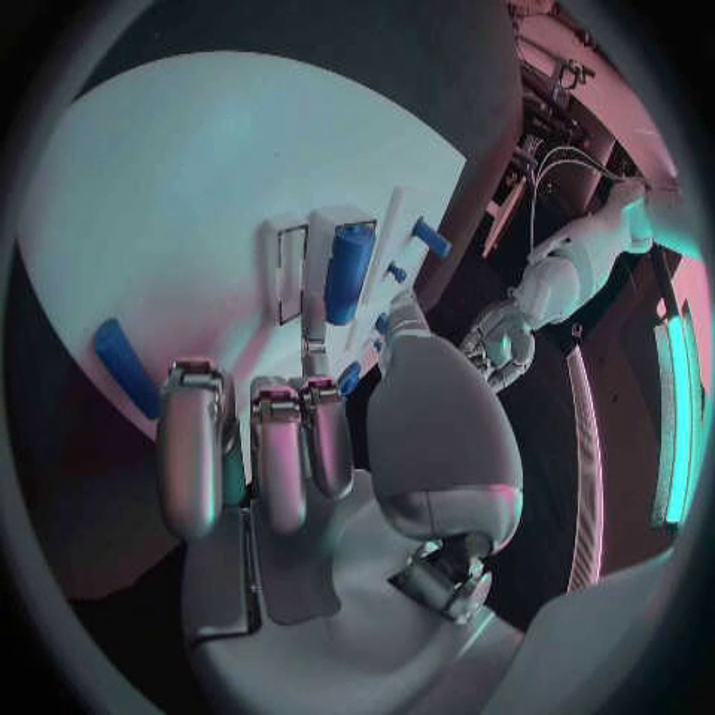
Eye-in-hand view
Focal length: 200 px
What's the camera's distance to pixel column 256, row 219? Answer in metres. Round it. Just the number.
0.09
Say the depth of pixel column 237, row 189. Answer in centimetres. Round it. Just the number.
7
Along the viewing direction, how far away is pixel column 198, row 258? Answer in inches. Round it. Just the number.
3
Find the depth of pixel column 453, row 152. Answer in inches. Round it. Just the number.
7
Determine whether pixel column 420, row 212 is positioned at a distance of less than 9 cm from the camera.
No.
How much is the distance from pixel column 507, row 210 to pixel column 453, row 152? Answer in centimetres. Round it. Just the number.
143
